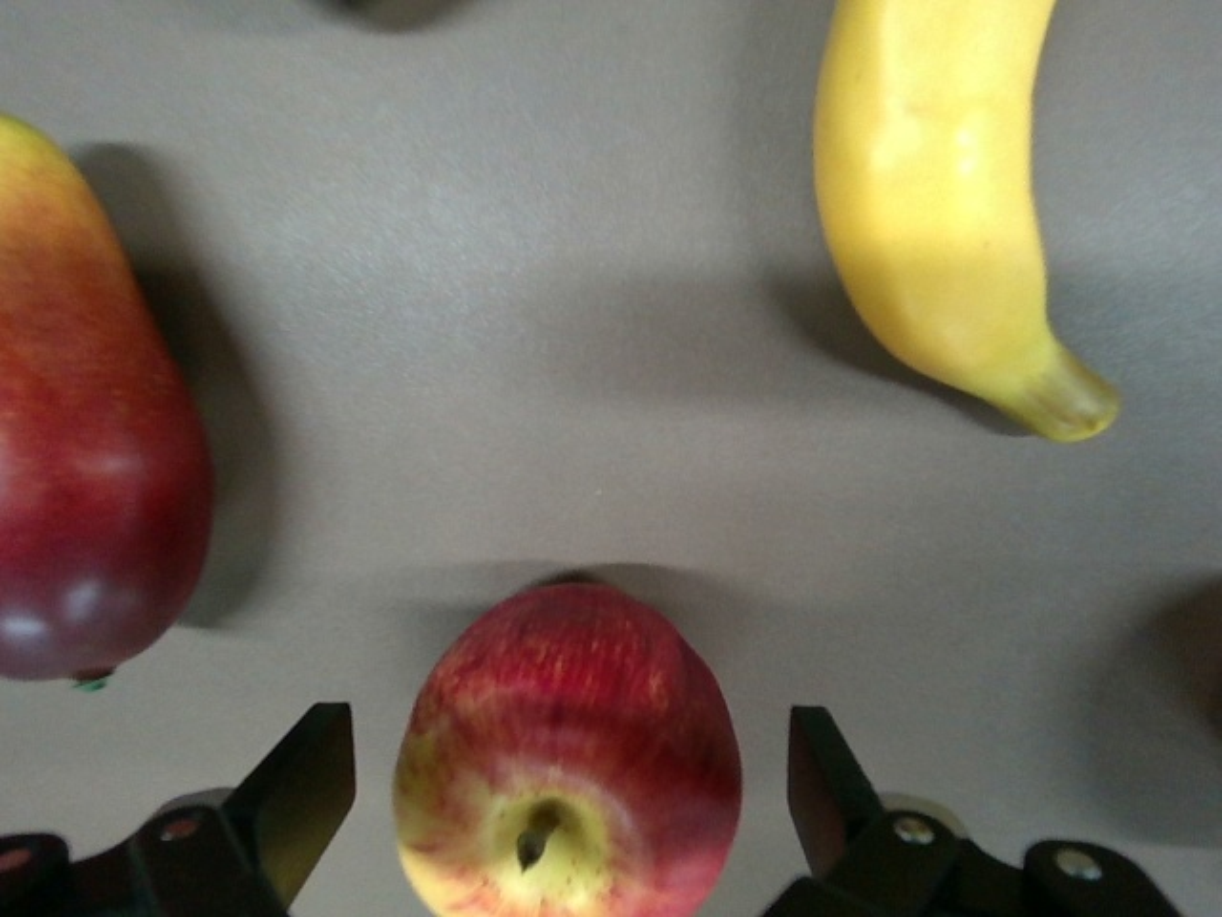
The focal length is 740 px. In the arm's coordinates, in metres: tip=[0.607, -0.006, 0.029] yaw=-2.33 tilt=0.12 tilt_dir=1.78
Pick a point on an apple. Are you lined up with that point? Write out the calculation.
Apple: at (568, 755)
Spot straight below the gripper: (570, 746)
Error right in the picture: about 0.004 m
Error up in the picture: about 0.016 m
Picture right, in the arm's axes = (cos(yaw), sin(yaw)) = (cos(-2.33), sin(-2.33)) = (-0.688, -0.725)
Picture up, in the arm's axes = (-sin(yaw), cos(yaw)) = (0.725, -0.688)
Move = error right * picture right + error up * picture up = 0.004 * (-0.688, -0.725) + 0.016 * (0.725, -0.688) = (0.009, -0.014) m
New position = tip + move = (0.607, -0.006) + (0.009, -0.014) = (0.616, -0.020) m
Distance to move = sqrt(0.009^2 + (-0.014)^2) = 0.017 m
Lined up (within 0.02 m)? 0.017 < 0.02, so yes
